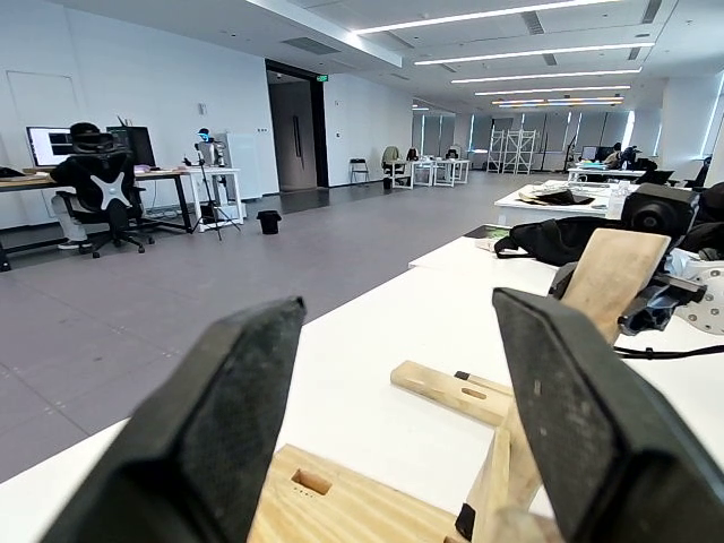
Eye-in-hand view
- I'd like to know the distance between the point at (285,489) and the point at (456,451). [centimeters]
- 17.5cm
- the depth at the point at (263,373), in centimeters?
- 7.2cm
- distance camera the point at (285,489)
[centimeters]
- 27.2cm
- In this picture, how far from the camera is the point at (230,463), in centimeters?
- 6.1cm
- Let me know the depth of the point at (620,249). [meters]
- 0.222m
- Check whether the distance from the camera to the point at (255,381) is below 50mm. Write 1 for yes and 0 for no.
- 0
